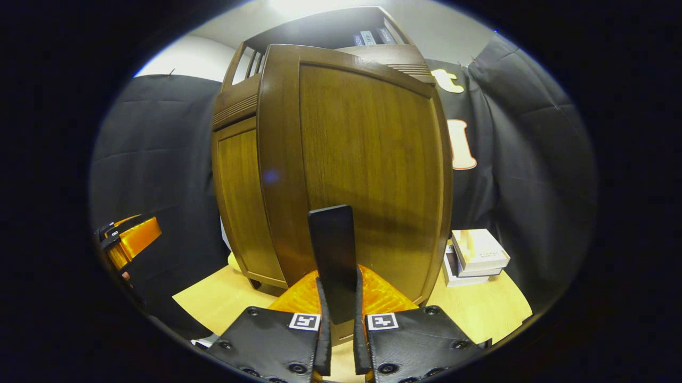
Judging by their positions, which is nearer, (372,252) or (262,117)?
(262,117)

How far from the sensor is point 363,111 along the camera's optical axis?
4.35 inches

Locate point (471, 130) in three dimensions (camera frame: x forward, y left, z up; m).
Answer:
(0.527, -0.560, 0.319)

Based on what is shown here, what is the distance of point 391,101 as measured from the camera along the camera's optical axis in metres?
0.116

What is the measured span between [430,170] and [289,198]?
123 mm

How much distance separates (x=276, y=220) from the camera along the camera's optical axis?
0.324 ft

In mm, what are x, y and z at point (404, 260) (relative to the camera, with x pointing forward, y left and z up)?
(145, -60, -71)

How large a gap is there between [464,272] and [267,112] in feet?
1.255

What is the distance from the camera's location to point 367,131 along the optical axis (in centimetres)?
11.5

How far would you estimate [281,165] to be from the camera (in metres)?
0.095

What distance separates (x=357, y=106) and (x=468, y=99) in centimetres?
79.5

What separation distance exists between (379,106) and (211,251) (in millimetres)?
682

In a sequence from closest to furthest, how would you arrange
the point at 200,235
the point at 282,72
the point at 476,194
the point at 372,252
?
1. the point at 282,72
2. the point at 372,252
3. the point at 200,235
4. the point at 476,194

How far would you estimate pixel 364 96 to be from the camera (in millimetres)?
108

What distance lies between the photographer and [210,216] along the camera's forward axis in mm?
442

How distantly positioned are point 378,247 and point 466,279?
26.7 cm

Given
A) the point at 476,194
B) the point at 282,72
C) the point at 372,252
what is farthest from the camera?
the point at 476,194

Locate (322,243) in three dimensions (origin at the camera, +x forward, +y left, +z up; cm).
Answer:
(9.5, 1.2, -3.2)

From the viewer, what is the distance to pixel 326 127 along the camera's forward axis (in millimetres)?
104

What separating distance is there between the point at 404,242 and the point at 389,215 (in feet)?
0.121

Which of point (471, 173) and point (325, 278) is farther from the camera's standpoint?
point (471, 173)

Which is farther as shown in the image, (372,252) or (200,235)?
(200,235)

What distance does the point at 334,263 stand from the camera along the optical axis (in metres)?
0.096
